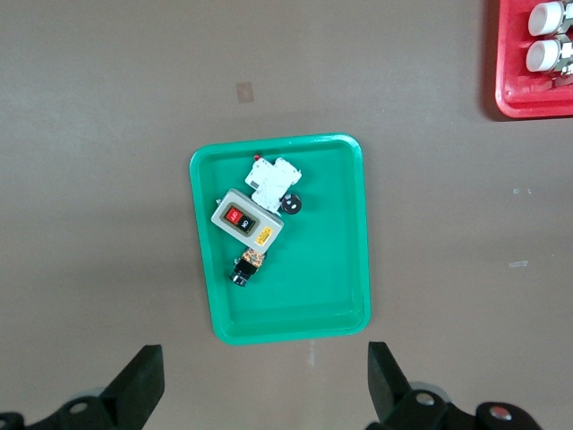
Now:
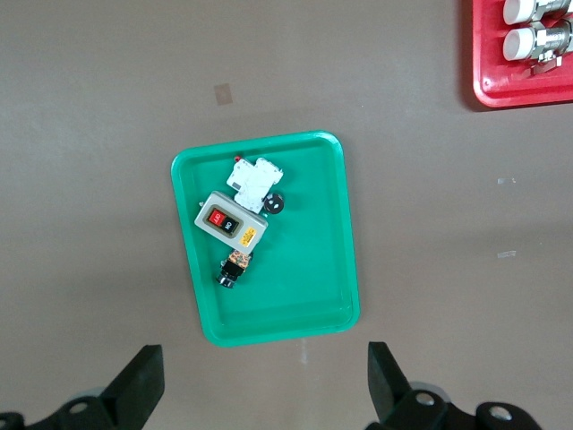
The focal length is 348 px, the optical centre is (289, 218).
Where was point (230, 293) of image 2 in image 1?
[242, 291]
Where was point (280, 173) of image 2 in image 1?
[299, 174]
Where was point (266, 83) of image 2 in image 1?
[288, 83]
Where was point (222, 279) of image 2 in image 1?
[235, 277]
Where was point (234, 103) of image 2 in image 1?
[255, 102]
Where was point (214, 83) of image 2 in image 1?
[236, 81]
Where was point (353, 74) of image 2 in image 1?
[375, 78]
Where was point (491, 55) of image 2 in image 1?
[513, 66]
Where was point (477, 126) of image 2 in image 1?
[496, 136]
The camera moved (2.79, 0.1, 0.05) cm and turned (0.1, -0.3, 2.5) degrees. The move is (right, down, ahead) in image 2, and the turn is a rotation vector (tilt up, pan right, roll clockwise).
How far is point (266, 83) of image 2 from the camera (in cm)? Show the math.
Match in image 1: (288, 83)
Lens distortion: small
Corrected for the turn = (288, 83) rotated by (-0.1, 0.3, -2.5) degrees = (284, 84)
Parallax in x = 284 − 266 = 18 px
Pixels from centre = 284 − 289 = -5 px
Depth = (focal length × move right − pixels from centre × move ahead) ÷ parallax = (348 × 2.79 − (-5) × 0.05) ÷ 18 = (970.92 − (-0.25)) ÷ 18 = 971.17 ÷ 18 = 54.0 cm
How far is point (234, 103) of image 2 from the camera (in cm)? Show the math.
Match in image 1: (255, 102)
Lens distortion: small
Corrected for the turn = (255, 102) rotated by (-0.1, 0.3, -2.5) degrees = (252, 104)
Parallax in x = 252 − 234 = 18 px
Pixels from centre = 252 − 289 = -37 px
Depth = (focal length × move right − pixels from centre × move ahead) ÷ parallax = (348 × 2.79 − (-37) × 0.05) ÷ 18 = (970.92 − (-1.85)) ÷ 18 = 972.77 ÷ 18 = 54.0 cm
